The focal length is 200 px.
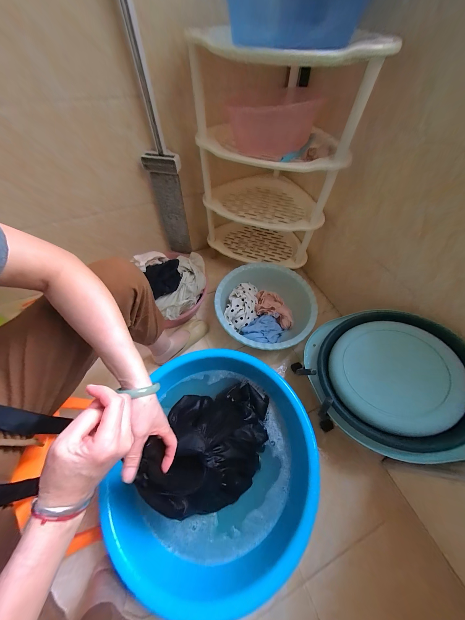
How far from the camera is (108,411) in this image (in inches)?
8.86

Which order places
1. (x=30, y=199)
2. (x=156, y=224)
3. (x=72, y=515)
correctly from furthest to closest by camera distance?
(x=156, y=224)
(x=30, y=199)
(x=72, y=515)

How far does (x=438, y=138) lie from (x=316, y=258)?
510 millimetres

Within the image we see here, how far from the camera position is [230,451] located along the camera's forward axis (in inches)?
19.27

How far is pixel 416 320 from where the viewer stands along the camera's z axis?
0.539 metres

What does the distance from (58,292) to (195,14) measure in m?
0.695

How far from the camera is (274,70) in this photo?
1.574 feet

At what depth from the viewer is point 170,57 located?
1.772ft

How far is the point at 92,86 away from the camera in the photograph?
0.510 metres

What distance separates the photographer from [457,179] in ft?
1.473

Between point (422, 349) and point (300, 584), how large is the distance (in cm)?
63.3

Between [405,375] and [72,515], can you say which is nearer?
[72,515]

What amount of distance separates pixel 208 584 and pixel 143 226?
105.2cm

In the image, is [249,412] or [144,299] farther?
[249,412]

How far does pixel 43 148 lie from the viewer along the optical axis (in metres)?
0.574

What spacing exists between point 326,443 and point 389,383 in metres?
0.279

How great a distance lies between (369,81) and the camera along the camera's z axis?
0.452 meters

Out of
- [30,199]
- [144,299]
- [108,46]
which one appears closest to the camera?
[144,299]

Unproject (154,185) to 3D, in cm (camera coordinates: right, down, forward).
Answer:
(-28.9, -45.7, 75.0)

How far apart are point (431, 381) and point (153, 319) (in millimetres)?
688

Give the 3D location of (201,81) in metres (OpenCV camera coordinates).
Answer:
(-0.087, -0.632, 0.563)

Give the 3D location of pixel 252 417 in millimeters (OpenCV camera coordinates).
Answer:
(58, 305, 579)
